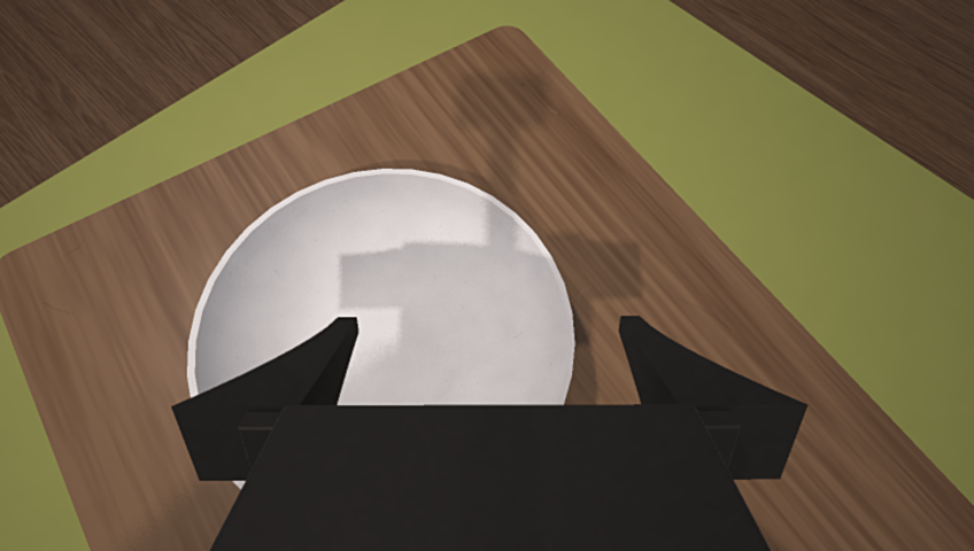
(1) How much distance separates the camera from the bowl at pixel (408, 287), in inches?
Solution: 10.8in
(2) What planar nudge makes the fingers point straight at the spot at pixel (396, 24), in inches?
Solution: left 2.5in, up 3.5in
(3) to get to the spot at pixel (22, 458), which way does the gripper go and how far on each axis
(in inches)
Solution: left 8.5in, down 3.4in, forward 0.8in
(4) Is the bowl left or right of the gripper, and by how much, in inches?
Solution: left 1.7in
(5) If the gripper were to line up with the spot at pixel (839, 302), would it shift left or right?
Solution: right
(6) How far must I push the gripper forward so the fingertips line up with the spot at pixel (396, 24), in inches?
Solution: 9.8in
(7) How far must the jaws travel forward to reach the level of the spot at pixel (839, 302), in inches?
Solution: 4.1in
